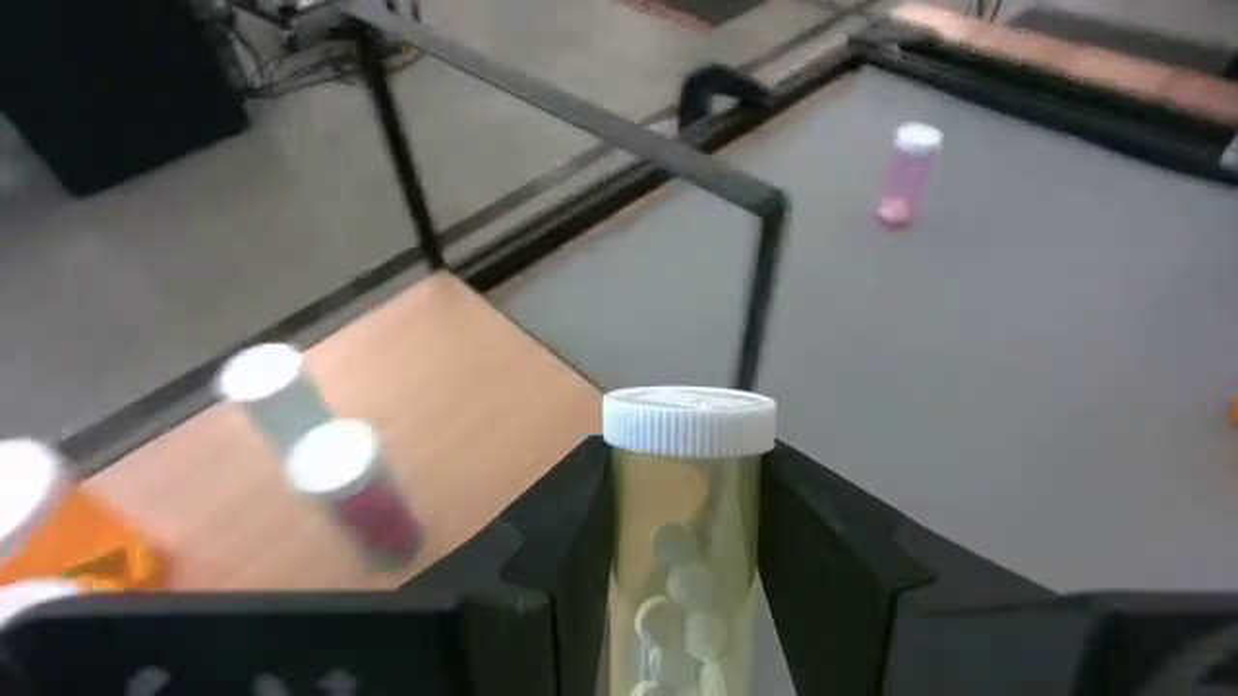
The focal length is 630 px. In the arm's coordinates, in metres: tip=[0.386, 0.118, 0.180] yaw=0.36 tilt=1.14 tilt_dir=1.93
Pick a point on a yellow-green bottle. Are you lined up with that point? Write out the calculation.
Yellow-green bottle: pixel (685, 532)
Going straight down, the gripper lands at: (682, 464)
Offset right in the image ≈ -0.001 m
Offset up in the image ≈ -0.018 m
Image right, in the arm's axes = (cos(yaw), sin(yaw)) = (cos(0.36), sin(0.36)) = (0.936, 0.352)
Image up, in the arm's axes = (-sin(yaw), cos(yaw)) = (-0.352, 0.936)
Move = offset right * image right + offset up * image up = -0.001 * (0.936, 0.352) + (-0.018) * (-0.352, 0.936) = (0.005, -0.017) m
New position = tip + move = (0.386, 0.118) + (0.005, -0.017) = (0.391, 0.101) m
Length of the move = sqrt(0.005^2 + (-0.017)^2) = 0.018 m
Lined up (within 0.02 m)? 0.018 < 0.02, so yes
